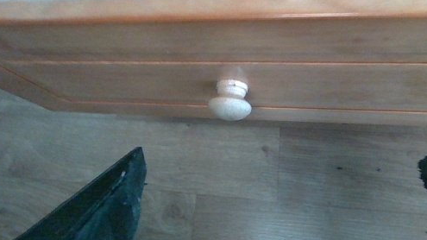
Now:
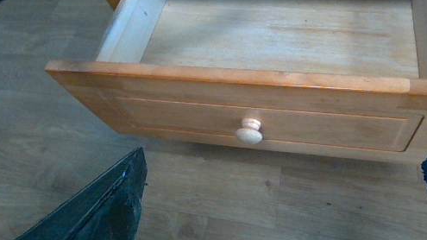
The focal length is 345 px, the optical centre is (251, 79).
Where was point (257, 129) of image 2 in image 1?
[242, 97]
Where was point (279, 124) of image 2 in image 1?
[277, 85]
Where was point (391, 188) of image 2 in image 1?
[413, 144]
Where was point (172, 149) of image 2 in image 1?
[147, 116]
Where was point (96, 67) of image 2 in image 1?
out of view
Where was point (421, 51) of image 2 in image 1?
out of view
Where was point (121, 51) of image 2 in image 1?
out of view
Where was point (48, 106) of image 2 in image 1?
out of view
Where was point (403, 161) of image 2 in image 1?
out of view
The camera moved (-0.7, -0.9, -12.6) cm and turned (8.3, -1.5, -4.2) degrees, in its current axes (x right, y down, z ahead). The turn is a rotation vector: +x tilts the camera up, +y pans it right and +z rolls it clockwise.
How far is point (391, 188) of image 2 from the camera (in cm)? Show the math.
Same point in image 1: (413, 144)
Lens distortion: small
Without the rotation = (413, 144) rotated by (-8.3, 1.5, 4.2) degrees = (424, 212)
Disparity in x = 424 - 391 = 33 px
Pixels from centre = 424 - 251 = 173 px
Depth = (focal length * move right - pixels from centre * move ahead) / disparity = (345 * (-0.7) - 173 * (-12.6)) / 33 = (-241.5 - (-2179.8)) / 33 = 1938.3 / 33 = 58.7 cm
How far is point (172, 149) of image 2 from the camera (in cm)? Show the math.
Same point in image 1: (147, 116)
Lens distortion: small
Without the rotation = (147, 116) rotated by (-8.3, 1.5, 4.2) degrees = (150, 160)
Disparity in x = 150 - 172 = -22 px
Pixels from centre = 150 - 251 = -101 px
Depth = (focal length * move right - pixels from centre * move ahead) / disparity = (345 * (-0.7) - (-101) * (-12.6)) / (-22) = (-241.5 - 1272.6) / (-22) = -1514.1 / (-22) = 68.8 cm
